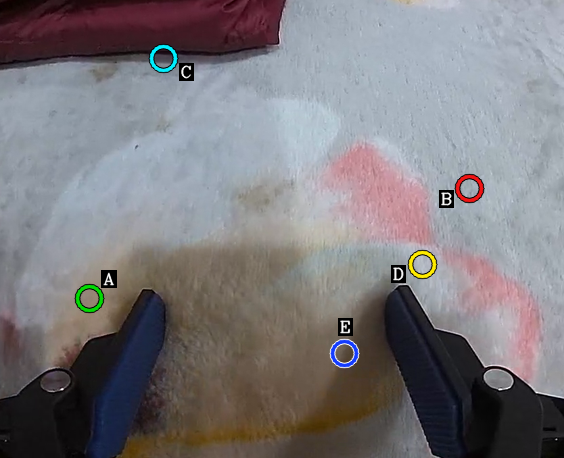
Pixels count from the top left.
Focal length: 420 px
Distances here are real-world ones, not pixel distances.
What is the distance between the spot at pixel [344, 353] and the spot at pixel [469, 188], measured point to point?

The spot at pixel [344, 353] and the spot at pixel [469, 188] sit about 3.0 inches from each other.

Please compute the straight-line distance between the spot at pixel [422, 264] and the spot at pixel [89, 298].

The spot at pixel [89, 298] lies at a distance from the spot at pixel [422, 264] of about 4.4 inches.

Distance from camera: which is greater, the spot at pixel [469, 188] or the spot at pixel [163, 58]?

Measured from the camera, the farther of the spot at pixel [469, 188] and the spot at pixel [163, 58] is the spot at pixel [163, 58].

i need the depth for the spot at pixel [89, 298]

The distance between the camera and the spot at pixel [89, 298] comes out to 5.2 inches.

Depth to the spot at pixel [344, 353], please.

The spot at pixel [344, 353] appears at a camera distance of 4.9 inches.

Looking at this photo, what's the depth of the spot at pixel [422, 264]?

The z-distance from the camera to the spot at pixel [422, 264] is 5.2 inches.

